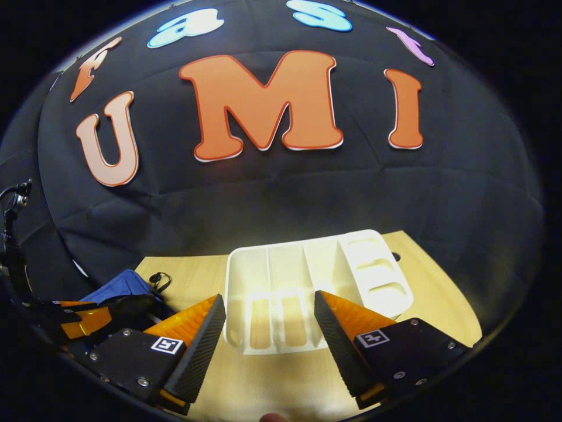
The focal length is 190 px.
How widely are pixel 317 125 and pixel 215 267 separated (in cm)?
56.6

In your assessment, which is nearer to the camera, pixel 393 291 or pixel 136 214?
pixel 393 291

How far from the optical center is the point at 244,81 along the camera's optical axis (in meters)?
0.30

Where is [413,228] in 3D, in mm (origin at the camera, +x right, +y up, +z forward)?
(549, -77, 633)

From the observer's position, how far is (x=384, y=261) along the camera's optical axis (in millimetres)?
334

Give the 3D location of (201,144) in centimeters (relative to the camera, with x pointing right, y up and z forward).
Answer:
(-17.8, 17.5, 37.6)

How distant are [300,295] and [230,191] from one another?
1.186 ft

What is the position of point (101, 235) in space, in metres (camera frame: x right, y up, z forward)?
(-0.735, -0.112, 0.500)

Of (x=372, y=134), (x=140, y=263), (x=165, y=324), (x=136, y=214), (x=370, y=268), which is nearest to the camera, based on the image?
(x=165, y=324)

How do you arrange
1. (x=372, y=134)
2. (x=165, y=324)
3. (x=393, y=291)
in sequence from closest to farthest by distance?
1. (x=165, y=324)
2. (x=393, y=291)
3. (x=372, y=134)

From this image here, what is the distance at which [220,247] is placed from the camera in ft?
1.99

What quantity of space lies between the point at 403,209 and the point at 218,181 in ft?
1.98

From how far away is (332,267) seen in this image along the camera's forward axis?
434 mm

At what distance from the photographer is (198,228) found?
0.54 meters

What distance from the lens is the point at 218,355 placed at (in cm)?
28.5

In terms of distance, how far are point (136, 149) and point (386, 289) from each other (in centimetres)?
67.2

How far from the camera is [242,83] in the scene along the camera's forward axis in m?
0.30

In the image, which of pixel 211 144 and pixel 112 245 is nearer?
pixel 211 144

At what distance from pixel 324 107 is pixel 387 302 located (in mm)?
458

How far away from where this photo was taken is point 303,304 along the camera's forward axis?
1.387 feet

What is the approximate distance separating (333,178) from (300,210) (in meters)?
0.14

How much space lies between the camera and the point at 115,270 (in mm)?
518
